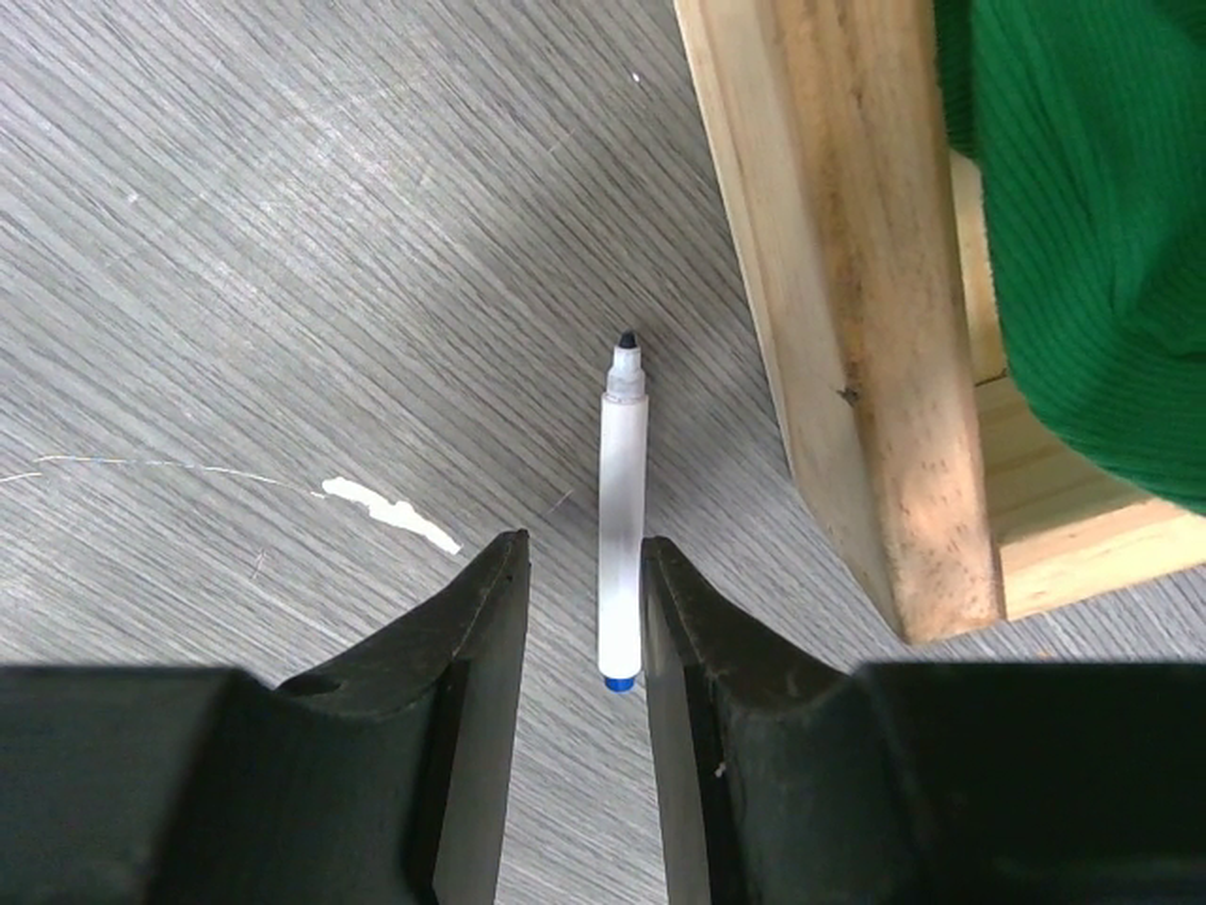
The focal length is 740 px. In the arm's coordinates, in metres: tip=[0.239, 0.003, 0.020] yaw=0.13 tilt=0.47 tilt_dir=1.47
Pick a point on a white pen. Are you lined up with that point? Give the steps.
White pen: at (626, 404)
Spot straight below the gripper: (576, 520)
Offset right in the picture ≈ 0.009 m
Offset up in the picture ≈ 0.029 m
Picture right, in the arm's axes = (cos(yaw), sin(yaw)) = (cos(0.13), sin(0.13)) = (0.992, 0.130)
Picture up, in the arm's axes = (-sin(yaw), cos(yaw)) = (-0.130, 0.992)
Move = offset right * picture right + offset up * picture up = 0.009 * (0.992, 0.130) + 0.029 * (-0.130, 0.992) = (0.005, 0.030) m
Target = tip + move = (0.239, 0.003) + (0.005, 0.030) = (0.244, 0.033) m
Length of the move = sqrt(0.005^2 + 0.030^2) = 0.030 m
Lined up (within 0.02 m)? 0.030 >= 0.02, so no
